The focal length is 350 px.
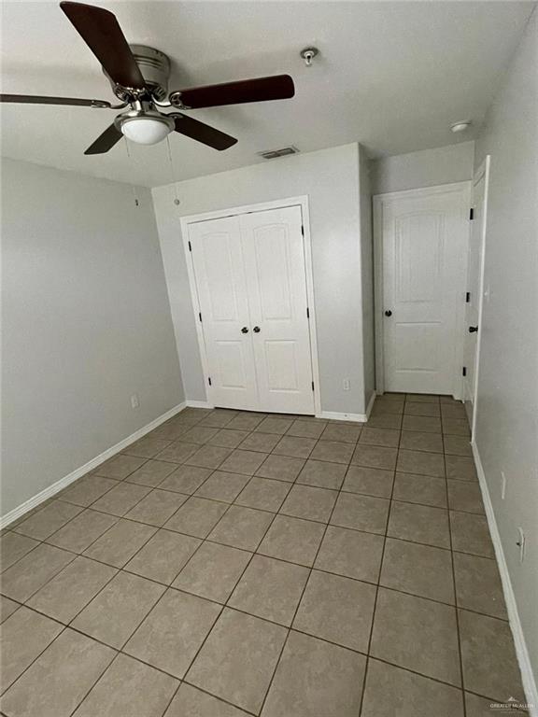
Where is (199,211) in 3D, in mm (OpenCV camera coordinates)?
(-701, -1482, 3484)

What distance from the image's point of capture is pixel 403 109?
2207mm

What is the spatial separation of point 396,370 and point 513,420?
2325 mm

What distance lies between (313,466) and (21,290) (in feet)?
8.31

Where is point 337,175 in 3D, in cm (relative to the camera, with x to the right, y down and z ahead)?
(57, -153, 289)

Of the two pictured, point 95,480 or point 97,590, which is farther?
point 95,480

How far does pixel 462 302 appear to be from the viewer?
3412 mm

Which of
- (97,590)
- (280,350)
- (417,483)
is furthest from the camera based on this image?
(280,350)

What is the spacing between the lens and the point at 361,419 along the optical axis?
132 inches

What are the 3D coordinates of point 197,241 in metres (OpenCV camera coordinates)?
(-0.74, -1.21, 3.57)

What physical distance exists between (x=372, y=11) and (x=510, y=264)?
4.01 ft

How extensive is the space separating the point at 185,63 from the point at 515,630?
2.78 metres

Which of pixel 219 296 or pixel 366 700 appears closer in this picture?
pixel 366 700

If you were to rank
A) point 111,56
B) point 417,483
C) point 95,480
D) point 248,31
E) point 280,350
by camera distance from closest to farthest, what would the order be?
point 111,56, point 248,31, point 417,483, point 95,480, point 280,350

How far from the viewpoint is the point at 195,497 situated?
8.22 ft

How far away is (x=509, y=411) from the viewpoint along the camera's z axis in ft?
5.44

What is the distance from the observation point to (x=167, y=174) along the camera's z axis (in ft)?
10.4

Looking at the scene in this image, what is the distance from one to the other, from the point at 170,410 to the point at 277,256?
82.2 inches

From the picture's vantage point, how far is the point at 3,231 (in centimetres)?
238

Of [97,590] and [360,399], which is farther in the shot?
[360,399]

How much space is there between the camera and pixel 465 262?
3.33 metres

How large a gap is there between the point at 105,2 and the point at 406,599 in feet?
8.72

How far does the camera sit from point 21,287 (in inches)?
98.2
